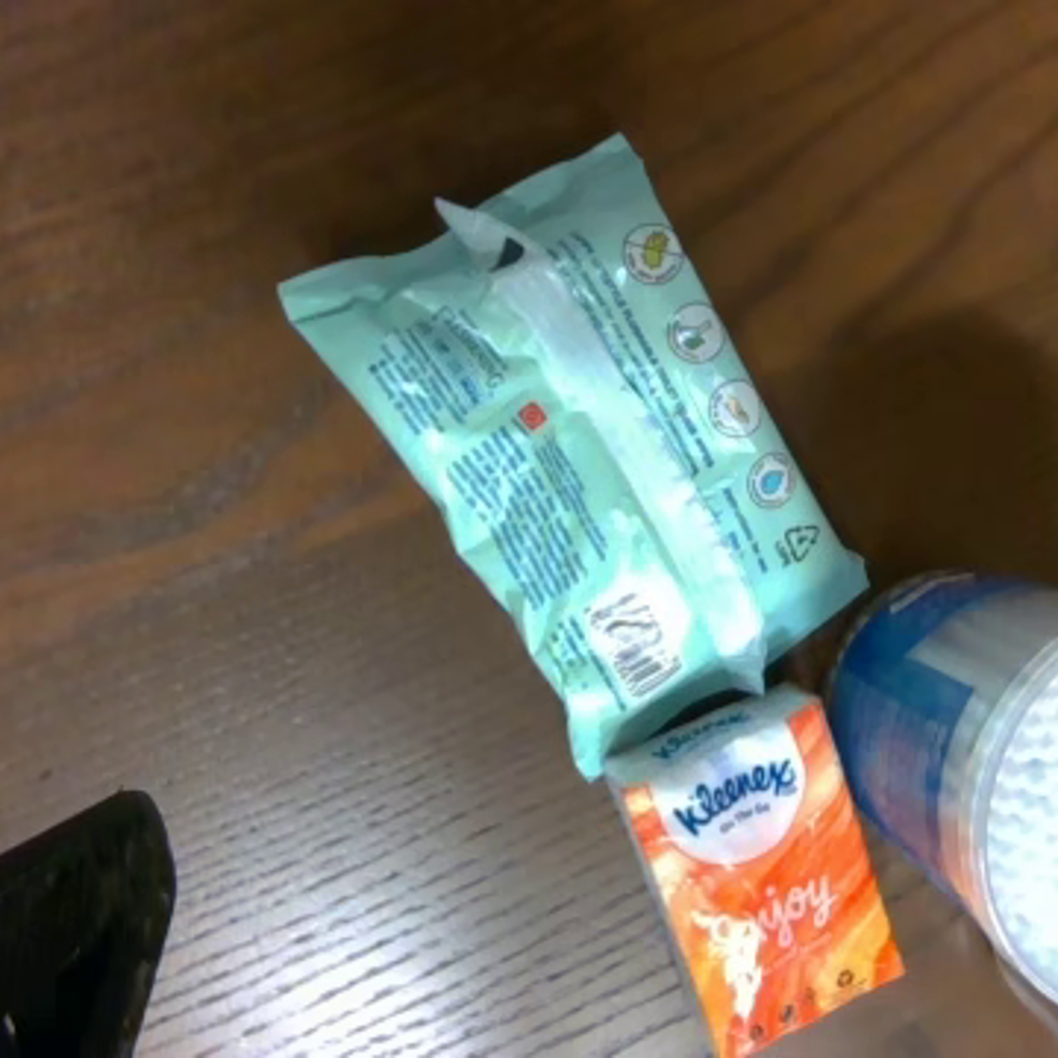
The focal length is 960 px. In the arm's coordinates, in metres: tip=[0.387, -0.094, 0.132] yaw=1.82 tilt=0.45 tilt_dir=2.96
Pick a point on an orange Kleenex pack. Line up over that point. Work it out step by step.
Orange Kleenex pack: pixel (733, 783)
Going straight down, the gripper lands at: (527, 666)
Error right in the picture ≈ 0.045 m
Error up in the picture ≈ -0.025 m
Picture right, in the arm's axes = (cos(yaw), sin(yaw)) = (cos(1.82), sin(1.82)) = (-0.247, 0.969)
Picture up, in the arm's axes = (-sin(yaw), cos(yaw)) = (-0.969, -0.247)
Move = error right × picture right + error up × picture up = 0.045 × (-0.247, 0.969) + (-0.025) × (-0.969, -0.247) = (0.013, 0.050) m
New position = tip + move = (0.387, -0.094) + (0.013, 0.050) = (0.400, -0.044) m
Length of the move = √(0.013² + 0.050²) = 0.052 m
Already lined up (within 0.02 m)? 0.052 ≥ 0.02, so no
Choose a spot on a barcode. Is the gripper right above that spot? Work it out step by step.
Barcode: pixel (627, 630)
Going straight down, the gripper lands at: (527, 666)
Error right in the picture ≈ 0.023 m
Error up in the picture ≈ 0.009 m
Picture right, in the arm's axes = (cos(yaw), sin(yaw)) = (cos(1.82), sin(1.82)) = (-0.247, 0.969)
Picture up, in the arm's axes = (-sin(yaw), cos(yaw)) = (-0.969, -0.247)
Move = error right × picture right + error up × picture up = 0.023 × (-0.247, 0.969) + 0.009 × (-0.969, -0.247) = (-0.014, 0.020) m
New position = tip + move = (0.387, -0.094) + (-0.014, 0.020) = (0.373, -0.074) m
Length of the move = √((-0.014)² + 0.020²) = 0.024 m
Lined up (within 0.02 m)? 0.024 ≥ 0.02, so no
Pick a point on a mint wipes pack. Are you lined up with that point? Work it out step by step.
Mint wipes pack: pixel (521, 342)
Going straight down, the gripper lands at: (527, 666)
Error right in the picture ≈ -0.004 m
Error up in the picture ≈ 0.071 m
Picture right, in the arm's axes = (cos(yaw), sin(yaw)) = (cos(1.82), sin(1.82)) = (-0.247, 0.969)
Picture up, in the arm's axes = (-sin(yaw), cos(yaw)) = (-0.969, -0.247)
Move = error right × picture right + error up × picture up = -0.004 × (-0.247, 0.969) + 0.071 × (-0.969, -0.247) = (-0.068, -0.021) m
New position = tip + move = (0.387, -0.094) + (-0.068, -0.021) = (0.319, -0.115) m
Length of the move = √((-0.068)² + (-0.021)²) = 0.071 m
Lined up (within 0.02 m)? 0.071 ≥ 0.02, so no
